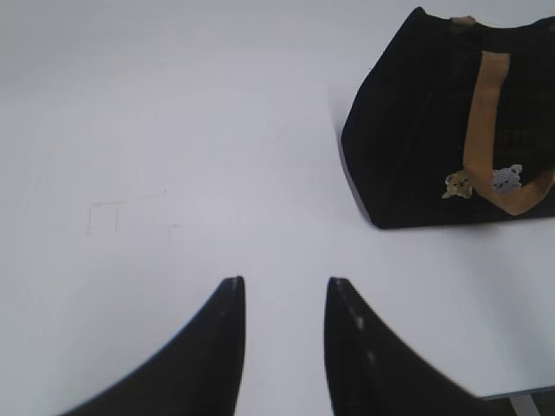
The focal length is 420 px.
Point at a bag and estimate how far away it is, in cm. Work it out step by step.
Location: (447, 138)
Opposite edges: (448, 20), (448, 224)
Apparent span = 224 - 20 = 204 px
Physical span ~ 17.3 cm
Depth = focal length * physical span / apparent span = 420 * 17.3 / 204 = 35.6 cm
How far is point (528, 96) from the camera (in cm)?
31.2
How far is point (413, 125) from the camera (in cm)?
33.4
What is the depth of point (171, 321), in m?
0.300
